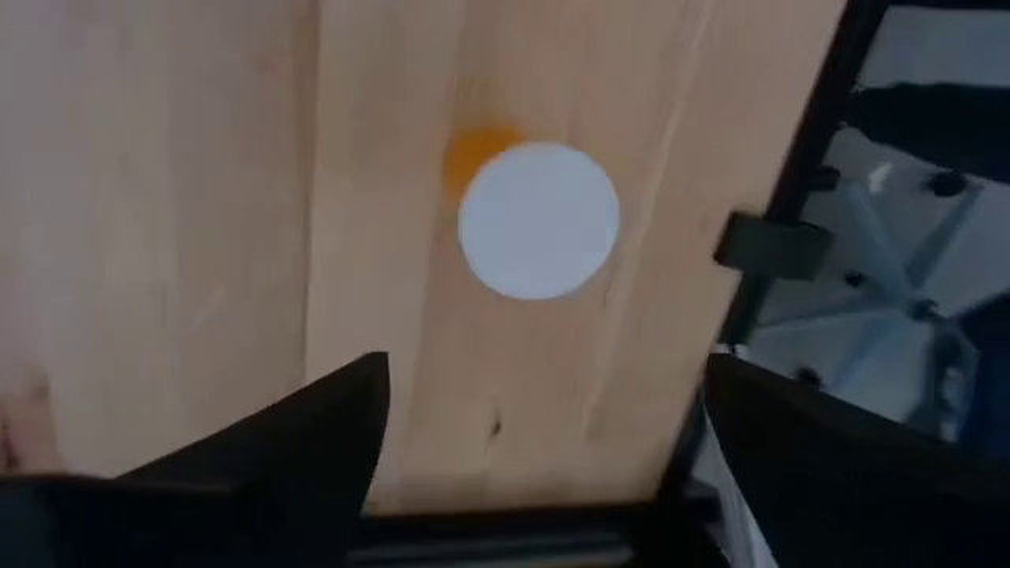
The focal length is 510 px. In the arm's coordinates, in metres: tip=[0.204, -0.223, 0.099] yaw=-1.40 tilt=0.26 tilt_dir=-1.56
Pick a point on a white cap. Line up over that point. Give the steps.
White cap: at (538, 210)
Spot straight below the gripper: (501, 295)
Gap right in the image ≈ 0.011 m
Gap up in the image ≈ 0.024 m
Image right, in the arm's axes = (cos(yaw), sin(yaw)) = (cos(-1.40), sin(-1.40)) = (0.170, -0.985)
Image up, in the arm's axes = (-sin(yaw), cos(yaw)) = (0.985, 0.170)
Move = gap right × image right + gap up × image up = 0.011 × (0.170, -0.985) + 0.024 × (0.985, 0.170) = (0.026, -0.007) m
New position = tip + move = (0.204, -0.223) + (0.026, -0.007) = (0.230, -0.230) m
Length of the move = √(0.026² + (-0.007)²) = 0.027 m
Already lined up (within 0.02 m)? 0.027 ≥ 0.02, so no
